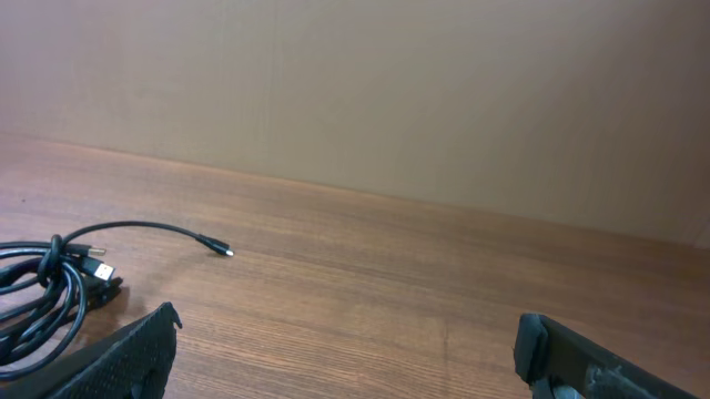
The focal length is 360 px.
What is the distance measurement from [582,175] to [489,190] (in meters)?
0.14

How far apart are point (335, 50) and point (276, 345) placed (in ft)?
1.40

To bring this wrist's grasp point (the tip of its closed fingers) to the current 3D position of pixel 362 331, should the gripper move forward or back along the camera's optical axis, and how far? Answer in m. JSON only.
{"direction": "forward", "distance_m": 0.248}

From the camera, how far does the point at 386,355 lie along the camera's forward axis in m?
0.32

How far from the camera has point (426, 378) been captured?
0.30 meters

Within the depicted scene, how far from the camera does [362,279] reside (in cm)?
41.3

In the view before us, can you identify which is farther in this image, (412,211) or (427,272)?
(412,211)

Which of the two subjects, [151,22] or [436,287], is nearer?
[436,287]

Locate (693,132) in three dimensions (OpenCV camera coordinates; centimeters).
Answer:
(50.5, -9.8, 52.6)

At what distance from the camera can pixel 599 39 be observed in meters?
0.49

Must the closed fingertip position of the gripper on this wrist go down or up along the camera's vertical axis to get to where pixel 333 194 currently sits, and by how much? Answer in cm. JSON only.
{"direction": "up", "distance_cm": 4.2}

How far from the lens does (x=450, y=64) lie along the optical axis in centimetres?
53.5

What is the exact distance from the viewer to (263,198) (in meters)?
0.57

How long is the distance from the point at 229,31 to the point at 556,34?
484 mm

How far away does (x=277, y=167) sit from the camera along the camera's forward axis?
644mm

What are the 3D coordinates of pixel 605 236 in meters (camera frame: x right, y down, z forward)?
(0.419, 0.063, 0.589)

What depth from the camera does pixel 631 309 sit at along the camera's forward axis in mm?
420

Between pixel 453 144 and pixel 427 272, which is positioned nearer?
pixel 427 272

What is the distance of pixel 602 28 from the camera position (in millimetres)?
489

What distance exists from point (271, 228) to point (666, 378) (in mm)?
450

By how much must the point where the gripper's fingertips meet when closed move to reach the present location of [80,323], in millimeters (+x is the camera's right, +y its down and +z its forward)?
(-214, 64, 186)

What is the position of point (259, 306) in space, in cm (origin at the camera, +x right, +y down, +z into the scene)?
(-9.2, 10.7, 35.6)

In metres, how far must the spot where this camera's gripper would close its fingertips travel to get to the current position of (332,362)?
0.24

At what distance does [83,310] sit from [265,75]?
420mm

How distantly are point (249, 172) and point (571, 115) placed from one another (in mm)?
538
